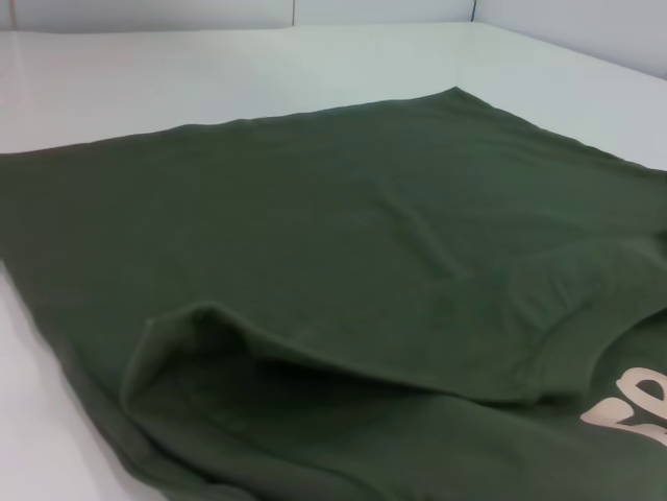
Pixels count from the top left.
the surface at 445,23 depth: 115.6 cm
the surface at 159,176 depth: 47.5 cm
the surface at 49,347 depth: 30.2 cm
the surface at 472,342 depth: 32.9 cm
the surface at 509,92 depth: 78.6 cm
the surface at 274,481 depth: 24.1 cm
